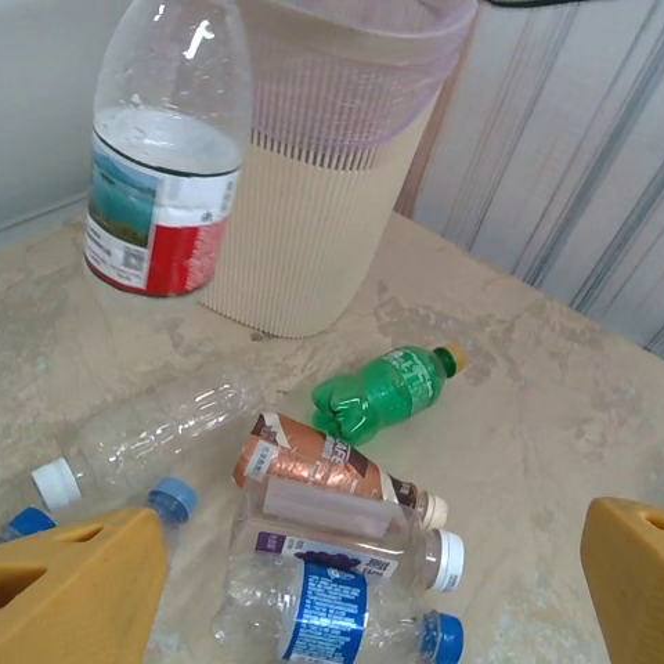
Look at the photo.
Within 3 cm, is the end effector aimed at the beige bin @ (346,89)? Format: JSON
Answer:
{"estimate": false}
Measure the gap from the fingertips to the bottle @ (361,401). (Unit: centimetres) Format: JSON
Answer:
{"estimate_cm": 35.0}
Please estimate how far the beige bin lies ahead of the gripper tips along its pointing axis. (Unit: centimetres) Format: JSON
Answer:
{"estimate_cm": 31.7}
